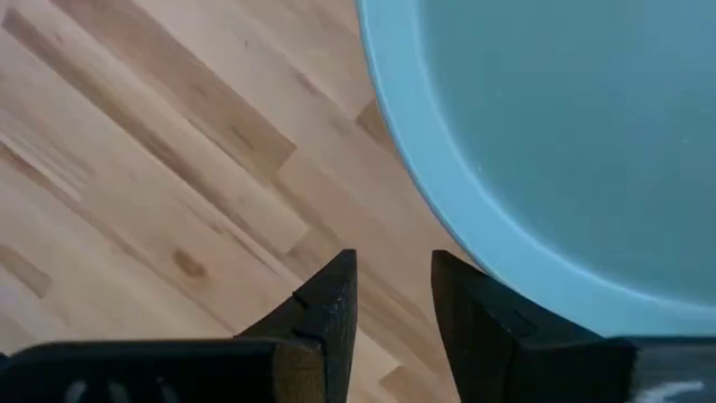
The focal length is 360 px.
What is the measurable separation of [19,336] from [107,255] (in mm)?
165

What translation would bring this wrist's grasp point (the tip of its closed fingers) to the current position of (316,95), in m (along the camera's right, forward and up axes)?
(-0.046, 0.154, 0.096)

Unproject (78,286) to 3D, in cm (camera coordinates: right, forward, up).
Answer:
(-27.9, 35.0, -8.2)

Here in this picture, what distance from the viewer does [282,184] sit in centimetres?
28.9

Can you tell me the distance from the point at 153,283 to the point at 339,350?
336mm

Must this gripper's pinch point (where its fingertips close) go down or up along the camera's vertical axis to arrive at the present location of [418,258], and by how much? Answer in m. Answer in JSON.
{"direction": "down", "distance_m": 0.027}

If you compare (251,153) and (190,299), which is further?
(190,299)

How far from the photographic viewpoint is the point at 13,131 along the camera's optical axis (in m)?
0.305

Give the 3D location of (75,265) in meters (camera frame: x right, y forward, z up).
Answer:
(-0.276, 0.342, -0.061)

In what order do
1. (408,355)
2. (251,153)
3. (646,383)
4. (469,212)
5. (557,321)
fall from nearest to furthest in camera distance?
(646,383)
(557,321)
(469,212)
(251,153)
(408,355)

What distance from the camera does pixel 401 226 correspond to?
0.941ft

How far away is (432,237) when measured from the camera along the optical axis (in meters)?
0.287

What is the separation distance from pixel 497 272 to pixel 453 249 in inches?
8.34

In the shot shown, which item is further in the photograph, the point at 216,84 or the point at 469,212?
the point at 216,84

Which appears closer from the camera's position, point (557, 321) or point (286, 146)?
point (557, 321)

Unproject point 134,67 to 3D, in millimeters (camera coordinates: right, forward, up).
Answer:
(-175, 274, 103)

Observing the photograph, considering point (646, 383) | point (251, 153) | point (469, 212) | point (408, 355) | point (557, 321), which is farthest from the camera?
point (408, 355)

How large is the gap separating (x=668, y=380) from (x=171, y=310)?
0.386 m

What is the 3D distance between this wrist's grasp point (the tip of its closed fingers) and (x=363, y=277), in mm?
202

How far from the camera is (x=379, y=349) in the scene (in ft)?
1.074

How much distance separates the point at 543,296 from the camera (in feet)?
0.264

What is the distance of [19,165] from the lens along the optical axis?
0.315m

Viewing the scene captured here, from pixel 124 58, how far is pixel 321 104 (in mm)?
156

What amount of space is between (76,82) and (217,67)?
0.397ft

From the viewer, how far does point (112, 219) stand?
321 mm

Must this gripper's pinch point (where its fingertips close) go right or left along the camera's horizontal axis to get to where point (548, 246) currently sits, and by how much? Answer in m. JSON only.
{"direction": "right", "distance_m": 0.035}

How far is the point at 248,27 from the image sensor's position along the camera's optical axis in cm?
25.4
